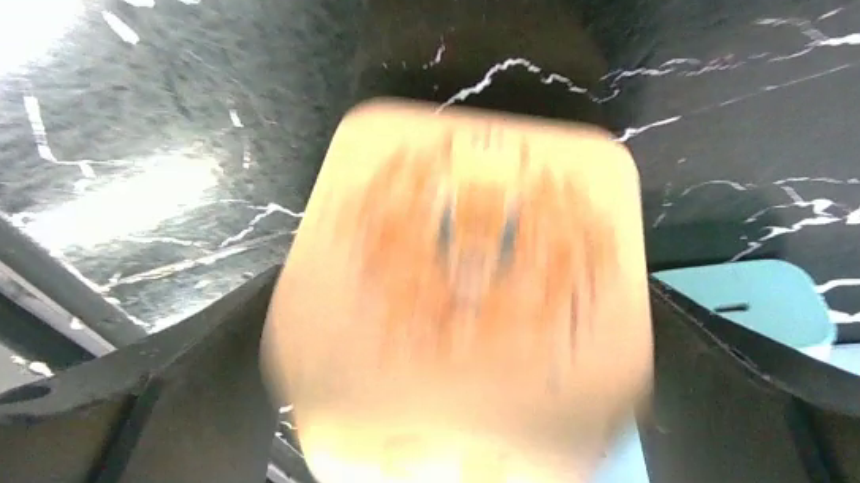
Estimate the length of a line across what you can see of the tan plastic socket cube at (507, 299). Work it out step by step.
Real size ≈ 6.3 cm
Edges: (274, 299), (648, 299)
Apparent size = 648 − 274 = 374 px
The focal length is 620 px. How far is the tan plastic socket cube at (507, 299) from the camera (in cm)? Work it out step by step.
Distance = focal length × real size ÷ apparent size = 620 × 6.3 ÷ 374 = 10.4 cm
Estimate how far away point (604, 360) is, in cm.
9.8
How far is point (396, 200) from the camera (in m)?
0.11
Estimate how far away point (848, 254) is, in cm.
15.6
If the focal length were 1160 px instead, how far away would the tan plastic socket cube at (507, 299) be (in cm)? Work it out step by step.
Distance = focal length × real size ÷ apparent size = 1160 × 6.3 ÷ 374 = 19.5 cm
